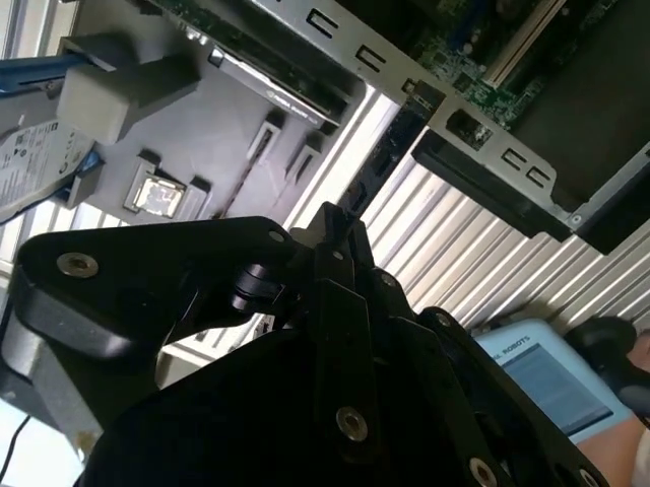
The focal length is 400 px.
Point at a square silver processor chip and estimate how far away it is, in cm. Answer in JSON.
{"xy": [158, 197], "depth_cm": 34.7}
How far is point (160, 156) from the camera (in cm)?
33.7
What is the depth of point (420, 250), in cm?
39.0
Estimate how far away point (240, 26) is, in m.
0.290
